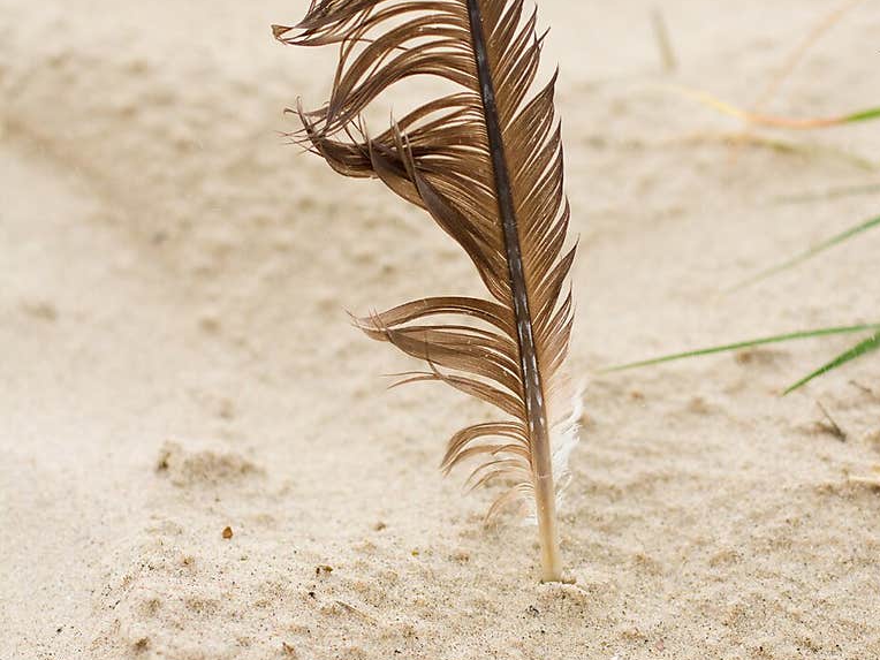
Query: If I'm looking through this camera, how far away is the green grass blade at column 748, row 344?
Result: Approximately 38.5 cm.
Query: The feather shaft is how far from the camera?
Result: Approximately 35.6 cm.
